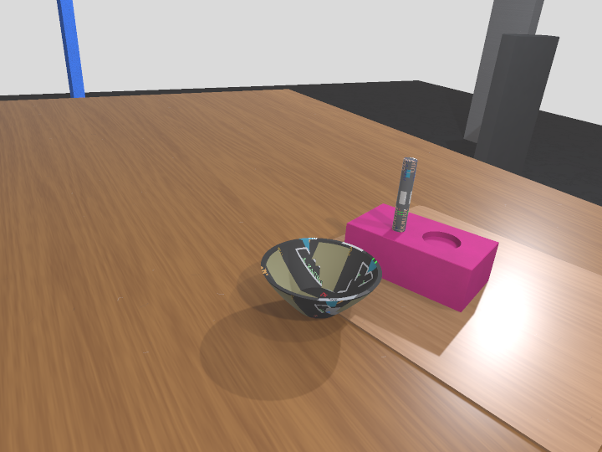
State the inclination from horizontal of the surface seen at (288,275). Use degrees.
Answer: around 50 degrees
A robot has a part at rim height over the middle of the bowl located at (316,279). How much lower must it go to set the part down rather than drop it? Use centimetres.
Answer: around 3.1 centimeters
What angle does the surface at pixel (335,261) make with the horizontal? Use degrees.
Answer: around 52 degrees
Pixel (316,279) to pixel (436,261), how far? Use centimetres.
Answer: around 9.7 centimeters
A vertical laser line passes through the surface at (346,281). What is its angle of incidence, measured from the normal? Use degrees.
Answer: around 49 degrees
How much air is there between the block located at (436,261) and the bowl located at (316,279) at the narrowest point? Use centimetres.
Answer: around 2.6 centimeters
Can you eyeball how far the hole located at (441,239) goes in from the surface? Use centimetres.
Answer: around 0.5 centimeters
